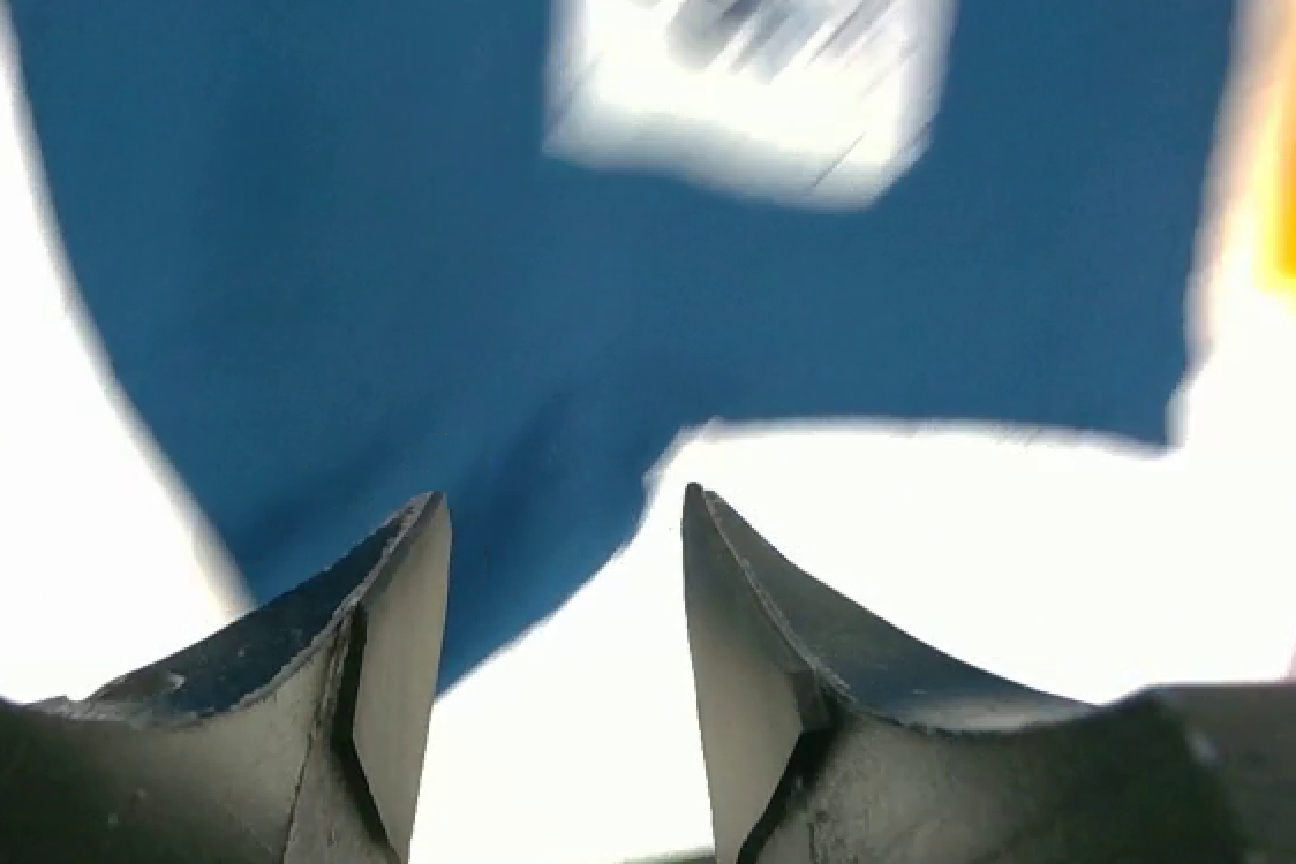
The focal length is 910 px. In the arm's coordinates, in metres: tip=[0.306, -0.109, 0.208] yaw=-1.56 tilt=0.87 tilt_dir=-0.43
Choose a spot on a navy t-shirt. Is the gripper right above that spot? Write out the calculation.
Navy t-shirt: at (478, 169)
Spot straight below the gripper: (326, 403)
Error right in the picture ≈ 0.055 m
Error up in the picture ≈ 0.081 m
Picture right, in the arm's axes = (cos(yaw), sin(yaw)) = (cos(-1.56), sin(-1.56)) = (0.011, -1.000)
Picture up, in the arm's axes = (-sin(yaw), cos(yaw)) = (1.000, 0.011)
Move = error right · picture right + error up · picture up = 0.055 · (0.011, -1.000) + 0.081 · (1.000, 0.011) = (0.082, -0.054) m
Target = tip + move = (0.306, -0.109) + (0.082, -0.054) = (0.388, -0.163) m
Distance to move = √(0.082² + (-0.054)²) = 0.098 m
Lined up (within 0.02 m)? 0.098 ≥ 0.02, so no
